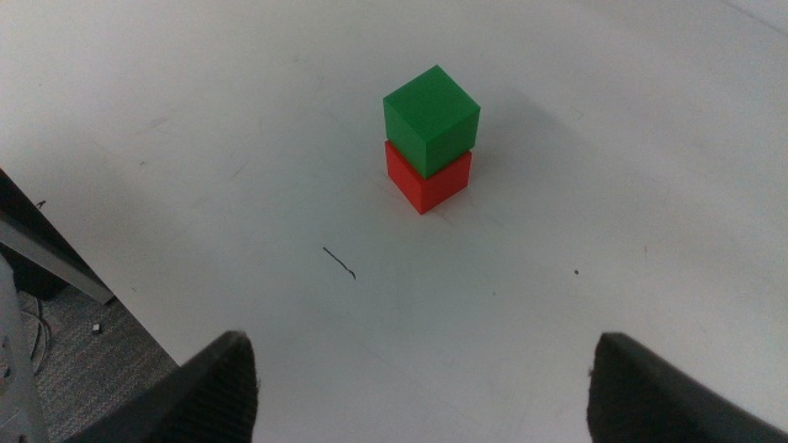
Tell me the width of the green cube near 431,111 in the real world. In cm, please.
Roughly 6.7 centimetres.
Estimate the camera's range to the red cube near 425,191. In cm, please.
Roughly 43.3 centimetres.
Estimate the real-world distance between the red cube near 425,191 and the green cube near 431,111. In cm, please.
Roughly 7.1 centimetres.
